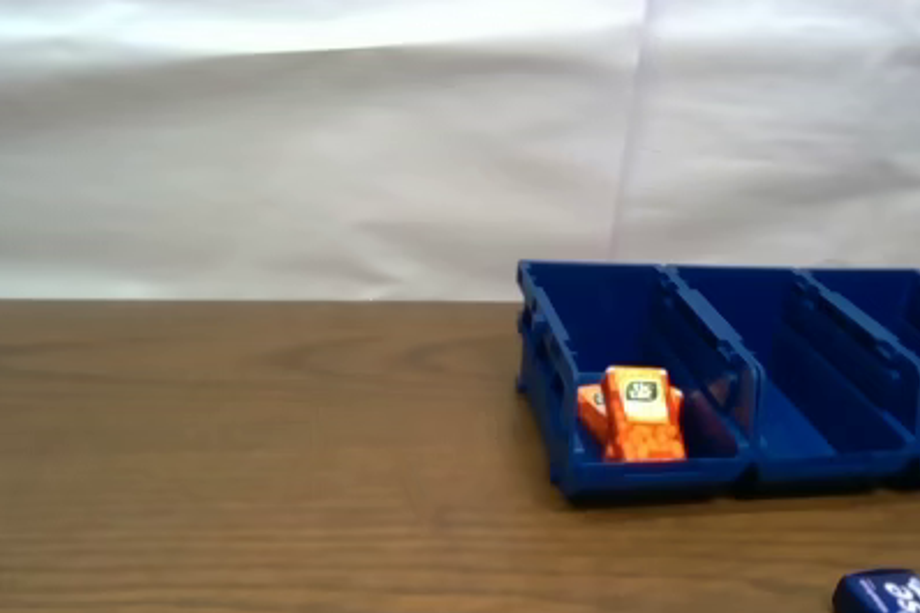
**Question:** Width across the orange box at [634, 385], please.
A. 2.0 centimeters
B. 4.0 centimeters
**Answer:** B. 4.0 centimeters

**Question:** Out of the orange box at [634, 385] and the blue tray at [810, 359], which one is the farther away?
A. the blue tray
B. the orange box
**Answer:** A. the blue tray

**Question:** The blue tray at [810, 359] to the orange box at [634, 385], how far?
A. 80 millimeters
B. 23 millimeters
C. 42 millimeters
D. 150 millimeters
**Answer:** D. 150 millimeters

